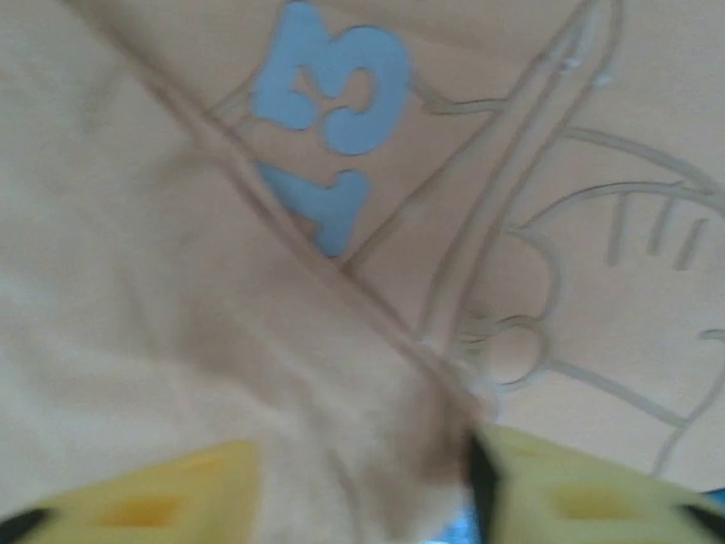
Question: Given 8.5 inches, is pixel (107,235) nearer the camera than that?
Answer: Yes.

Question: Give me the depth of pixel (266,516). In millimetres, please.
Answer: ~121 millimetres.

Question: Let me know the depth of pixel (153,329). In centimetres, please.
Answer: ~11.0 centimetres.

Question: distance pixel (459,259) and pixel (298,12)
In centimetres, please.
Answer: ~5.8 centimetres.

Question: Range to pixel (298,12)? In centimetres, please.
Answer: ~9.2 centimetres.

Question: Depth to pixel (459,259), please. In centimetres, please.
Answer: ~10.7 centimetres.

